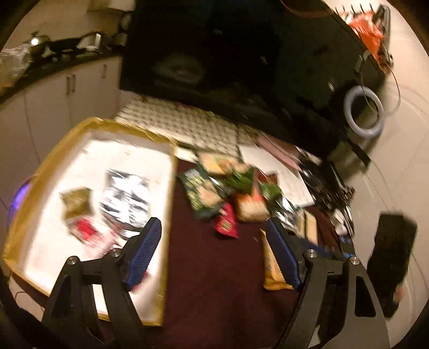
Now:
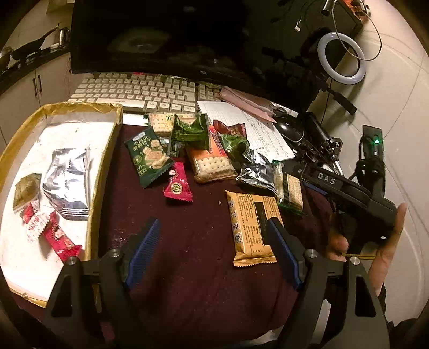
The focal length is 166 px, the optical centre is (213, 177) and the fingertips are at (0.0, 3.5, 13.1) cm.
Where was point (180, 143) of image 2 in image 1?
[231, 188]
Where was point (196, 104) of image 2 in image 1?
[237, 148]
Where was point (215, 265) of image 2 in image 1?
[249, 287]
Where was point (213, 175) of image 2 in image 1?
[252, 216]
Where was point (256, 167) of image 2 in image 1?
[285, 212]
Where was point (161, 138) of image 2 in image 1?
[212, 179]
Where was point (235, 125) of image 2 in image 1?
[271, 174]
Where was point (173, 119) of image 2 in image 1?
[221, 163]
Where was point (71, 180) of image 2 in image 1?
[134, 207]
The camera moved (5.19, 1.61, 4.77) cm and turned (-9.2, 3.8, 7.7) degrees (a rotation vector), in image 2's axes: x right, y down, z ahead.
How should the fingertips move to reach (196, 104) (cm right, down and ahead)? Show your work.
In image 1: (237, 148)
Lens distortion: too large to triangulate
Depth ≈ 32.1 cm
Right of the camera ≈ -3.5 cm
Down from the camera ≈ -15.4 cm
Offset = (right, down, depth) - fingertips = (-3.5, -15.4, 32.1) - (0.0, 3.5, 13.1) = (-3.5, -18.9, 19.0) cm
Between the fingers? no
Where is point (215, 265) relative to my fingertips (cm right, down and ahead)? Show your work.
In image 1: (249, 287)
Lens distortion: too large to triangulate
Depth ≈ 15.9 cm
Right of the camera ≈ 0.2 cm
Down from the camera ≈ 9.4 cm
Offset = (right, down, depth) - fingertips = (0.2, 9.4, 15.9) - (0.0, 3.5, 13.1) = (0.2, 5.9, 2.8) cm
Between the fingers? no
